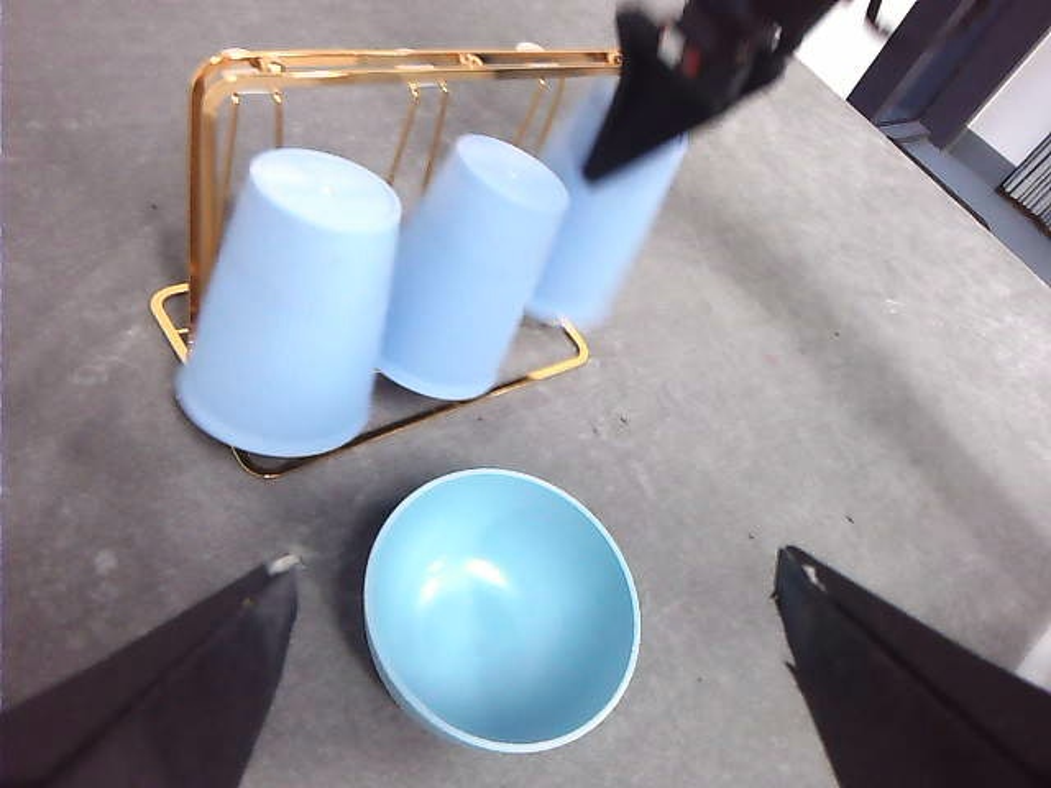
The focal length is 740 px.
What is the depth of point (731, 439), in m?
0.501
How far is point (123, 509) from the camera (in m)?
0.332
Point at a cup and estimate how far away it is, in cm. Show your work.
Pixel: (275, 378)
Edge pixels: (253, 452), (351, 163)
Size in the image = sqrt((351 - 253)**2 + (452 - 163)**2) = 305 px
Real size ~ 12.9 cm
Distance from the camera = focal length * real size / size in the image = 740 * 12.9 / 305 = 31.3 cm
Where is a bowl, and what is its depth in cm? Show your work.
Pixel: (501, 600)
Edge pixels: (365, 609), (637, 609)
Size in the image = 637 - 365 = 272 px
Real size ~ 11.9 cm
Distance from the camera = focal length * real size / size in the image = 740 * 11.9 / 272 = 32.4 cm
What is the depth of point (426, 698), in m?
0.313
